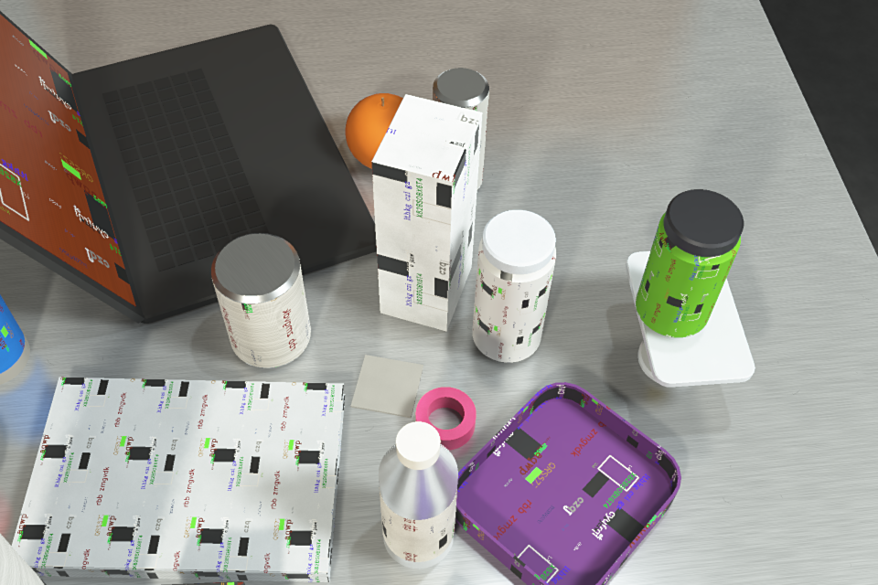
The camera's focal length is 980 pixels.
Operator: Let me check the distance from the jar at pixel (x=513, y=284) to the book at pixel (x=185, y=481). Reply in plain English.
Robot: Between the jar at pixel (x=513, y=284) and the book at pixel (x=185, y=481), the distance is 0.313 m.
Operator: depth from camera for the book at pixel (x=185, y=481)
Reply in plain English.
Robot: The depth at the book at pixel (x=185, y=481) is 0.805 m.
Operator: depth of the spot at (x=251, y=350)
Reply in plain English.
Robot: From where the picture was taken, the spot at (x=251, y=350) is about 0.865 m away.
